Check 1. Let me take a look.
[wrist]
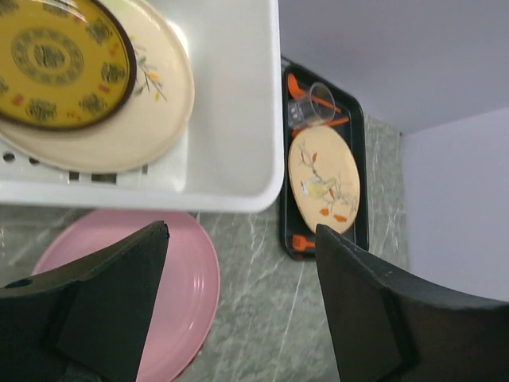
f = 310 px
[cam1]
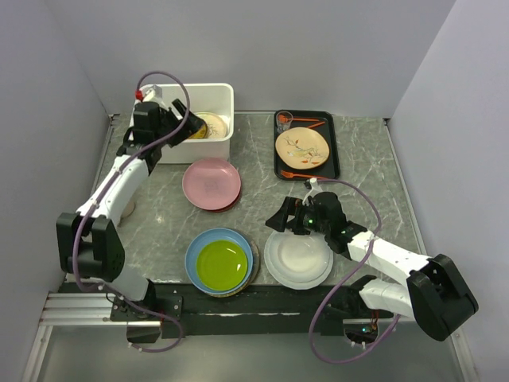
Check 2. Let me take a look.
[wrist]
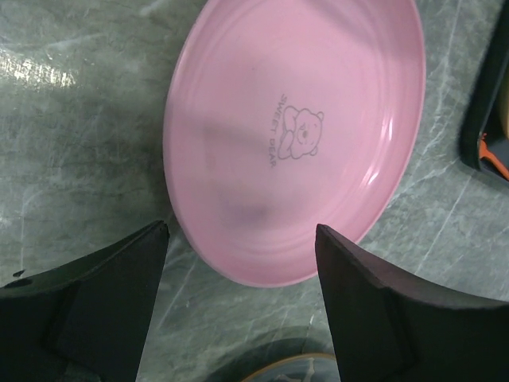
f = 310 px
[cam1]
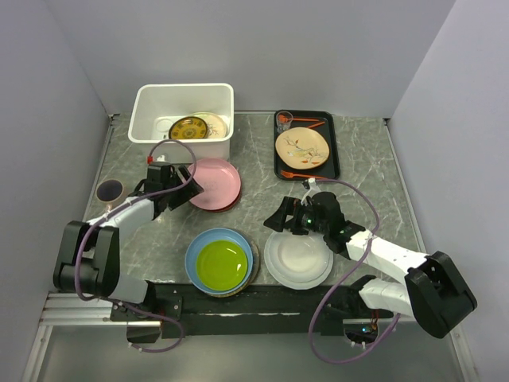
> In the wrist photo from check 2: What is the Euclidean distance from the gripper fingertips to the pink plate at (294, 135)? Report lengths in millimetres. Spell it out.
eighty-two millimetres
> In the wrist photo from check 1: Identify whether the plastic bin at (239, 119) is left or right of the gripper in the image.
left
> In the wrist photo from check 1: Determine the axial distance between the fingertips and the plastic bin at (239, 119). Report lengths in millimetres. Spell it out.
one hundred seventy-eight millimetres
